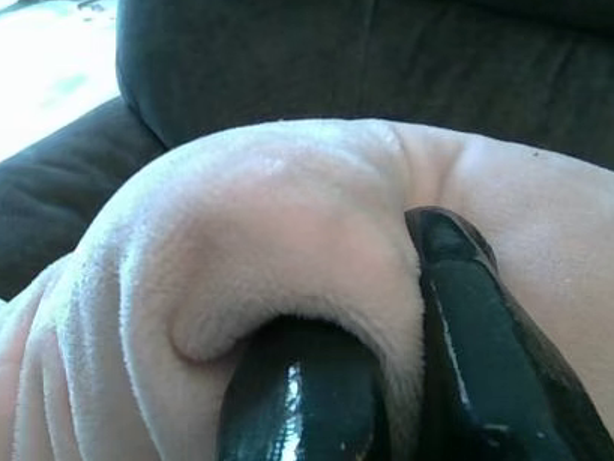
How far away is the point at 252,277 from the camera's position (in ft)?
0.207

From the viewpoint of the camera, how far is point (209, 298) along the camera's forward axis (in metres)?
0.064

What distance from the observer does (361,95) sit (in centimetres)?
50.3

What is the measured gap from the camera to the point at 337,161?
8.6cm

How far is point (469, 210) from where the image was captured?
0.105 metres

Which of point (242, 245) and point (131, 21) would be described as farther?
point (131, 21)

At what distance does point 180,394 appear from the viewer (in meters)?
0.066

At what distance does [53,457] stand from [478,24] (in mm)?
457

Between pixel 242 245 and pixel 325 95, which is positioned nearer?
pixel 242 245

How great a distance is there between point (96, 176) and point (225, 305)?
20.68 inches

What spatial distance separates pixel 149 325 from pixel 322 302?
20 millimetres

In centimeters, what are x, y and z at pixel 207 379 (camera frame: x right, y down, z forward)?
(-1.1, 1.6, 6.6)

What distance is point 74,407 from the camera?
0.283 ft

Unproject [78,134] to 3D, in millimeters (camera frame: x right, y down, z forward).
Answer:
(-228, -96, 600)

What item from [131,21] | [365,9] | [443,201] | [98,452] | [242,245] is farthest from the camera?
[131,21]

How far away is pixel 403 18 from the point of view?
1.603 ft

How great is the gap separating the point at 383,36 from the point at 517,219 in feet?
1.384

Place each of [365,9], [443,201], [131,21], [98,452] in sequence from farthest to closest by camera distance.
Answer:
[131,21]
[365,9]
[443,201]
[98,452]

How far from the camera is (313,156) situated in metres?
0.082

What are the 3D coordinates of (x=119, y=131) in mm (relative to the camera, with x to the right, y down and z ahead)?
(-189, -100, 606)

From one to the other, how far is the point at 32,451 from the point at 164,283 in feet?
0.187
